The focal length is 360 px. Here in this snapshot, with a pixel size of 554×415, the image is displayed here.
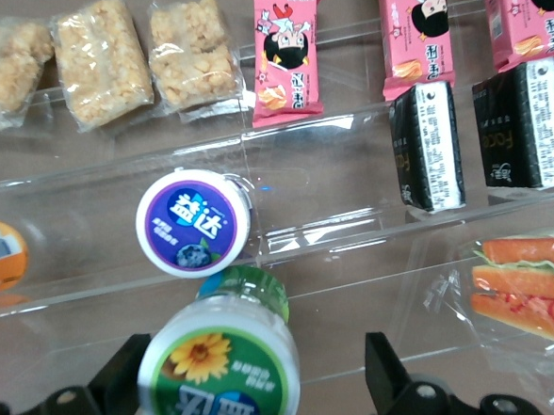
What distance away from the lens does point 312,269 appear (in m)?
0.351

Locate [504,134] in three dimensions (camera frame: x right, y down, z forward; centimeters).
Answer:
(14.1, -4.6, 22.1)

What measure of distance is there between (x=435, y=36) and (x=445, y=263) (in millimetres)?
206

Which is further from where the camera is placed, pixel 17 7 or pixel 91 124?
pixel 17 7

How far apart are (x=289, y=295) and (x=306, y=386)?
0.312 ft

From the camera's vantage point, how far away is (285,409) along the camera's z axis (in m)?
0.120

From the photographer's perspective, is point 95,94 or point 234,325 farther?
point 95,94

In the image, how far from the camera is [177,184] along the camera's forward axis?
180 millimetres

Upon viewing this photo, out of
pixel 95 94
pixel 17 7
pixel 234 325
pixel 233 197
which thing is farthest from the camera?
pixel 17 7

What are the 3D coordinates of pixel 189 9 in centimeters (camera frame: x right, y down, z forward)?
(-7.5, -17.1, 31.5)

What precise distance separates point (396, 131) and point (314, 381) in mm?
257

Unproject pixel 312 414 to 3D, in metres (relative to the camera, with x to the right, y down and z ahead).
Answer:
(0.036, 0.208, 0.358)

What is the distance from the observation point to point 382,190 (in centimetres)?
34.8

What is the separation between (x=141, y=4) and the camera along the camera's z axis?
1.116ft

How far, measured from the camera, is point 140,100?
29.6 cm

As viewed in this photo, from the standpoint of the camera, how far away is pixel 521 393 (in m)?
0.356

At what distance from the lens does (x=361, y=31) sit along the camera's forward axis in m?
0.341

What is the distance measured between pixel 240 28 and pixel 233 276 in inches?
10.20

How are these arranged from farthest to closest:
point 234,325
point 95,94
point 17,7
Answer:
point 17,7, point 95,94, point 234,325

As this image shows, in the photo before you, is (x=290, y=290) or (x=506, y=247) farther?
(x=290, y=290)

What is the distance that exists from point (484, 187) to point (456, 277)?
0.417 ft

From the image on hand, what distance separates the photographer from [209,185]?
0.588 ft

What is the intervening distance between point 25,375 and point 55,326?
57 mm
